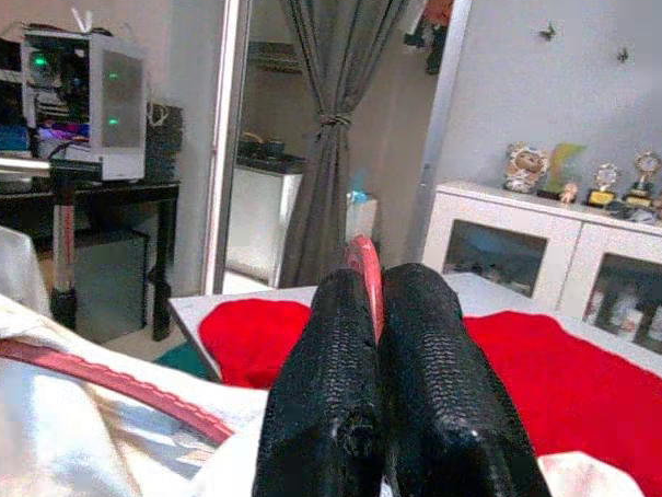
When point 603,471 and point 18,259 are compared by distance to the camera, the closer is point 603,471.
Between point 323,88 and point 484,231, the one closer to the camera is point 484,231.
Relative to the camera, point 295,41 sits at a depth of 151 centimetres.
The picture puts point 396,323 at a depth of 7 centimetres.
The real-world distance between point 323,88 and point 295,16 is approximately 26 centimetres.
The estimated distance from point 396,323 to point 18,259 is 78 centimetres.
Point 295,16 lies at roughly 150 centimetres from the camera.
